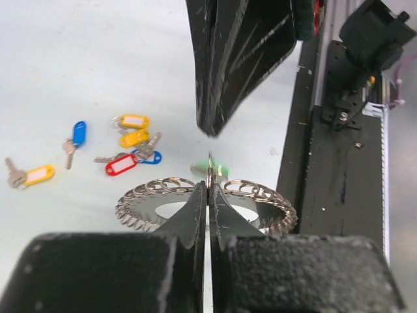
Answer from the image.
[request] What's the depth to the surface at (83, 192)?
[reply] 36.8 cm.
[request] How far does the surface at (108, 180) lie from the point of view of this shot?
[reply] 37.7 cm.
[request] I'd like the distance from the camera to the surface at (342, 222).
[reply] 36.8 cm.
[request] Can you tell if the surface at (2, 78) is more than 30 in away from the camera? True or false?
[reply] False.
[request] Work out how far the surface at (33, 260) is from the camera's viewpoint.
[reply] 3.3 cm.
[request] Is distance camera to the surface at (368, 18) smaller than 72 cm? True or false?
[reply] True.
